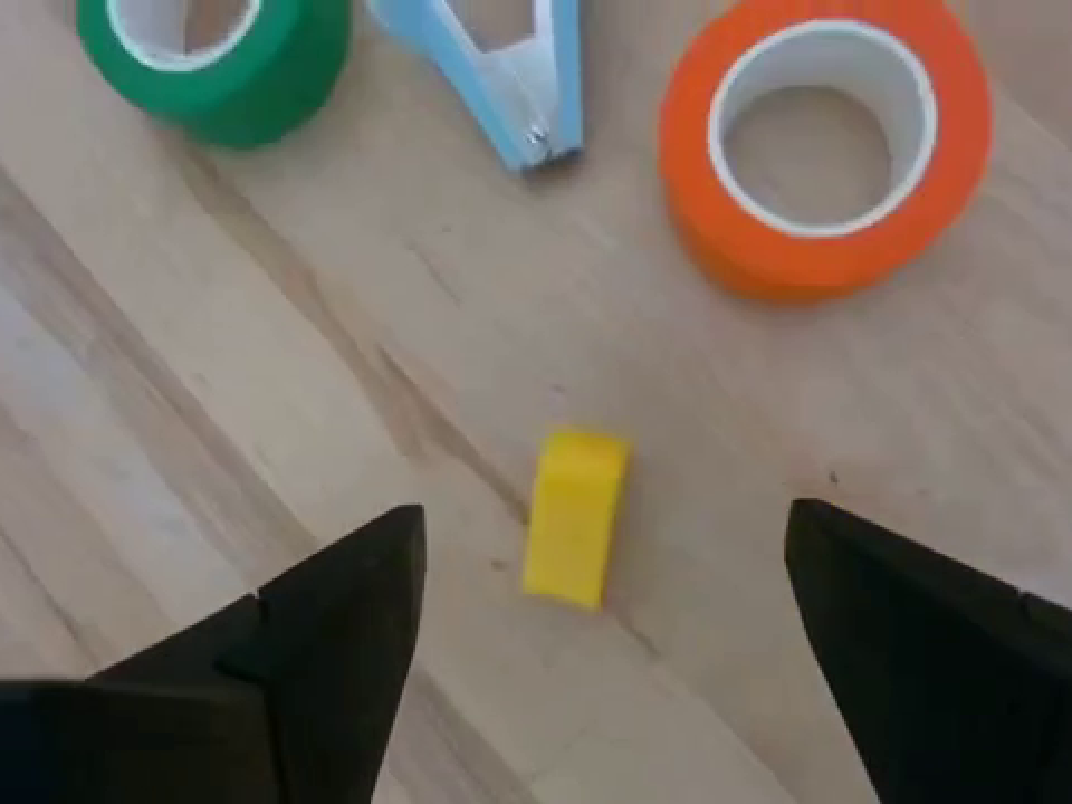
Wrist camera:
- Should the yellow block seen at 584,456 go down or up in the frame in order to reach the orange tape?
- Up.
- From the camera's view, compared with the orange tape, is the pale blue staple remover right or left?
- Left.
- Please say whether the yellow block seen at 584,456 is too wide for gripper fingers that open to 2.8 cm. (Y/N)
- N.
- Compared to the yellow block seen at 584,456, does the orange tape lie to the left or the right in this wrist-camera image?
- Right.
- For reaching the yellow block seen at 584,456, does the pale blue staple remover go up or down in the picture?
- Down.
